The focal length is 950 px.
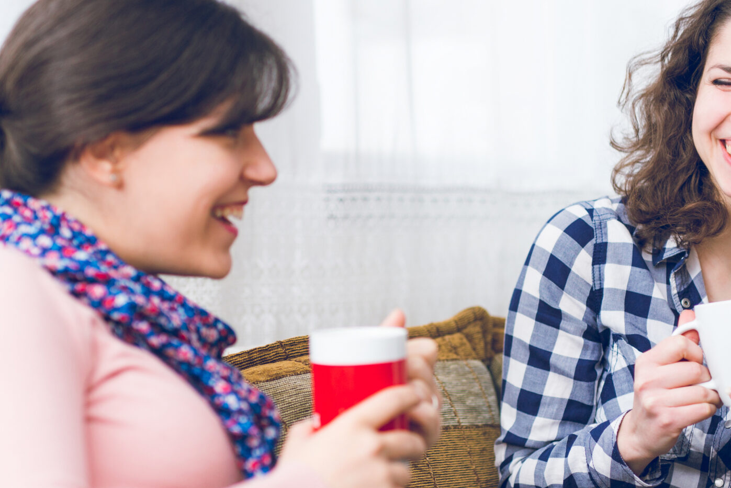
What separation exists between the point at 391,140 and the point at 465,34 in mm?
256

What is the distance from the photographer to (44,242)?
2.56 ft

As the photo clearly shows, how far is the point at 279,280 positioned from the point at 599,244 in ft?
1.70

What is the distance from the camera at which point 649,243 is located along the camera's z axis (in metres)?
1.32

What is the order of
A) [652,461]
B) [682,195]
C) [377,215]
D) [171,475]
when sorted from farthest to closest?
[377,215] → [682,195] → [652,461] → [171,475]

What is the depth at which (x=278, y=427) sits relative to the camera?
2.88 feet

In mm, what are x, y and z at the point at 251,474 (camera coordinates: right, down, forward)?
(-98, 198, 812)

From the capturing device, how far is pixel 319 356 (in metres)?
0.75

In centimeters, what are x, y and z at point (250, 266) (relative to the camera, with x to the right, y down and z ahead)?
(-18, 4, 152)

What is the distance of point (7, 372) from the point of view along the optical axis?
637 mm

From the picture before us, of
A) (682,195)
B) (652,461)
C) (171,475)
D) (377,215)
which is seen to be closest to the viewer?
(171,475)

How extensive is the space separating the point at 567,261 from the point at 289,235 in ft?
1.56

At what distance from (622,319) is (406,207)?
51cm

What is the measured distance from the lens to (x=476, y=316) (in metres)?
1.51

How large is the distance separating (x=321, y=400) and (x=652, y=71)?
3.65ft

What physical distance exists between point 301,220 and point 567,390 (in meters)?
0.53

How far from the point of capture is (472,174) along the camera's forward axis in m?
1.74

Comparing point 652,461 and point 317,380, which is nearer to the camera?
point 317,380

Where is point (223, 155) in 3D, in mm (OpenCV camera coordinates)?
(-126, -78, 849)

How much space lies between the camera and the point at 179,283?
1.46 metres

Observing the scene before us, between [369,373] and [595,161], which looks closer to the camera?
[369,373]

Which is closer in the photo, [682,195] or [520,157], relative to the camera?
[682,195]

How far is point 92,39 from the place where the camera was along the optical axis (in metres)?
0.80
